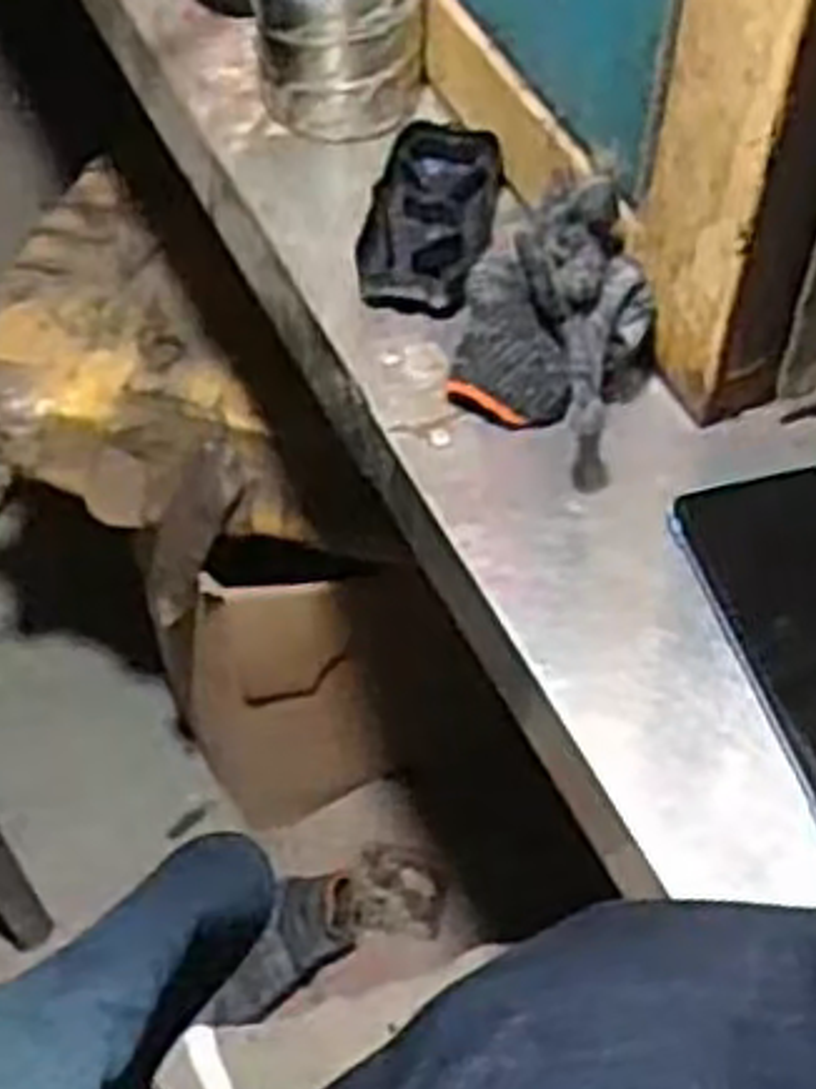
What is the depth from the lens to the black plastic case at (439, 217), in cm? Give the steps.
Opposite edges: (456, 124), (409, 310)
True span parallel to the image plane ≈ 9.0 cm
Apparent span = √((456 - 409)² + (310 - 124)²) = 192 px
Focal length ≈ 1520 px
Depth = focal length · true span / apparent span = 1520 · 9.0 / 192 = 71.2 cm
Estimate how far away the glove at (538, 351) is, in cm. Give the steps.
Opposite edges: (602, 173), (520, 428)
True span parallel to the image plane ≈ 11.3 cm
Apparent span = √((602 - 520)² + (428 - 173)²) = 268 px
Depth = focal length · true span / apparent span = 1520 · 11.3 / 268 = 64.1 cm
